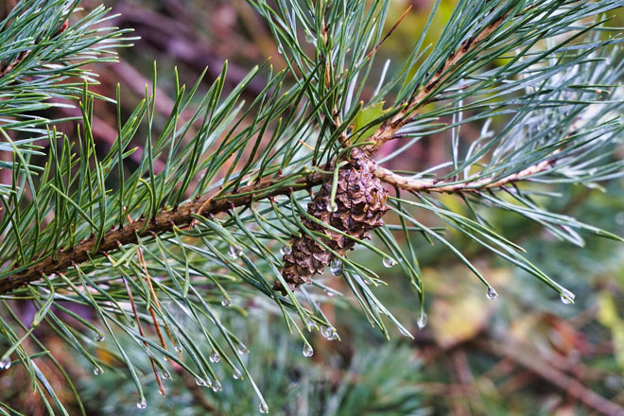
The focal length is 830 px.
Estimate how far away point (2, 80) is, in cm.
27.2
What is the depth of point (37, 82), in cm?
28.9
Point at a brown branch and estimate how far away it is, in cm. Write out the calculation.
Pixel: (460, 186)
Endpoints: (377, 177), (551, 165)
Size in pixels = √((551 − 377)² + (177 − 165)²) = 174 px
Real size ≈ 5.9 cm
Depth = focal length × real size / size in pixels = 830 × 5.9 / 174 = 28.1 cm
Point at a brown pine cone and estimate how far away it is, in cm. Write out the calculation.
Pixel: (345, 219)
Endpoints: (283, 291), (372, 163)
Size in pixels = √((372 − 283)² + (291 − 163)²) = 156 px
Real size ≈ 4.9 cm
Depth = focal length × real size / size in pixels = 830 × 4.9 / 156 = 26.1 cm
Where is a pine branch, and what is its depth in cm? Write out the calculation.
Pixel: (426, 92)
Endpoints: (370, 154), (508, 12)
Size in pixels = √((508 − 370)² + (154 − 12)²) = 198 px
Real size ≈ 6.4 cm
Depth = focal length × real size / size in pixels = 830 × 6.4 / 198 = 26.8 cm
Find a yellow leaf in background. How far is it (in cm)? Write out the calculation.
Pixel: (367, 119)
Endpoints: (355, 142), (382, 101)
Size in pixels = √((382 − 355)² + (142 − 101)²) = 49 px
Real size ≈ 1.5 cm
Depth = focal length × real size / size in pixels = 830 × 1.5 / 49 = 25.4 cm
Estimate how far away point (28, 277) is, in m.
0.278
